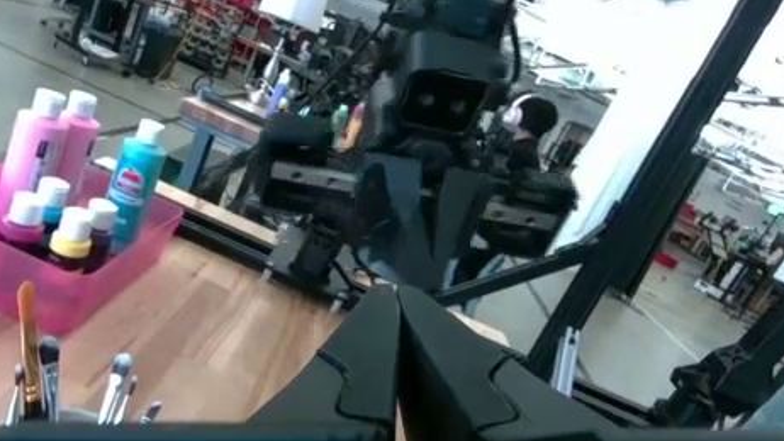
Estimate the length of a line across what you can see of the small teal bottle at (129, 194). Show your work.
True span ≈ 15.3 cm
Edge pixels: (112, 247), (153, 121)
Span in the image = √((153 - 112)² + (247 - 121)²) = 133 px
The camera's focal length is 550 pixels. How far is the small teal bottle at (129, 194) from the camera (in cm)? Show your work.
Depth = focal length · true span / span in the image = 550 · 15.3 / 133 = 63.3 cm
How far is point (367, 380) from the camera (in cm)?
6.8
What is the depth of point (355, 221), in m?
0.316
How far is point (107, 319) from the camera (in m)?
0.540
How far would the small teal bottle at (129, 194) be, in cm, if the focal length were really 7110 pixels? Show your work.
Depth = focal length · true span / span in the image = 7110 · 15.3 / 133 = 817.9 cm
